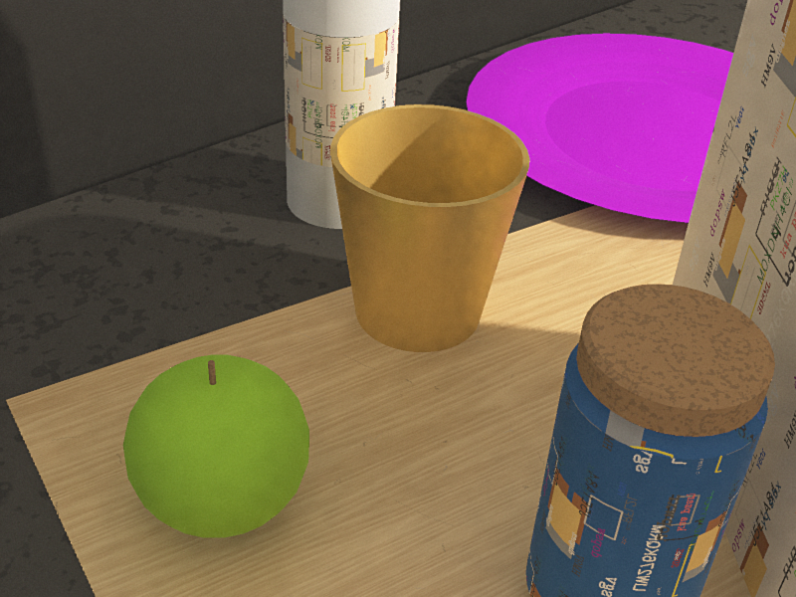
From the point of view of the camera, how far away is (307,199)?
582mm

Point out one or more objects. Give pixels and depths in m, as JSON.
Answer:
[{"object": "plate", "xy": [610, 115], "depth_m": 0.699}]

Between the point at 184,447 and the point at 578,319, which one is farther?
the point at 578,319

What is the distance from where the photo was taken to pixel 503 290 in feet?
1.804

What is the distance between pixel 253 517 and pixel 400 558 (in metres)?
0.063

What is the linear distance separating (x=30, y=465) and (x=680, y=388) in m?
0.277

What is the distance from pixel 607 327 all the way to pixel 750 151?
12.0 centimetres

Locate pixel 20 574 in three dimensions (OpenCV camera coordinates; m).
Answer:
(-0.144, 0.105, 0.397)

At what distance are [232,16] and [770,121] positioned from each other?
45.4 cm

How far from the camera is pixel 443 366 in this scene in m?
0.500

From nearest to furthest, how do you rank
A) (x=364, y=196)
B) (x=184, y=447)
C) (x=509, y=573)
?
(x=184, y=447), (x=509, y=573), (x=364, y=196)

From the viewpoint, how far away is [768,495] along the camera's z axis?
387 mm

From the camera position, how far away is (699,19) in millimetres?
848

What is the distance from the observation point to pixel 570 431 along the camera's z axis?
1.094ft

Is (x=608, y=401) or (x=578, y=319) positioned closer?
(x=608, y=401)

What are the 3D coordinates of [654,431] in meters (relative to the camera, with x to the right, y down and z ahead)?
(0.077, 0.040, 0.312)

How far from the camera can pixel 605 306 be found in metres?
0.334

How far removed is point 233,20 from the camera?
2.416ft
